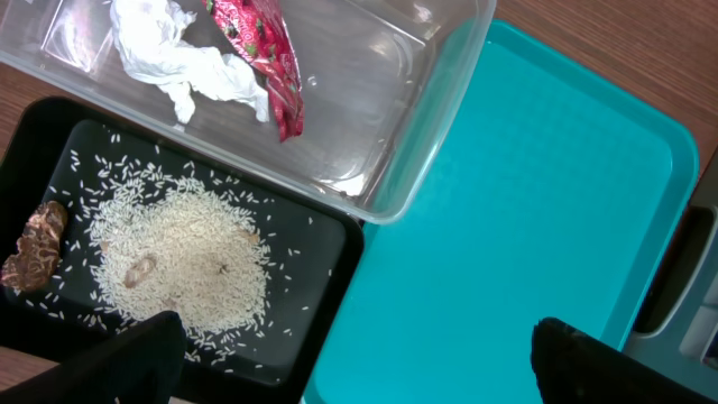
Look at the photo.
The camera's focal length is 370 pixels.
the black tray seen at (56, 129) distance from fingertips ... 320 mm
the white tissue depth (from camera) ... 272 mm
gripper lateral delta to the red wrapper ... left 88 mm
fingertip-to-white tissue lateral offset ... left 138 mm
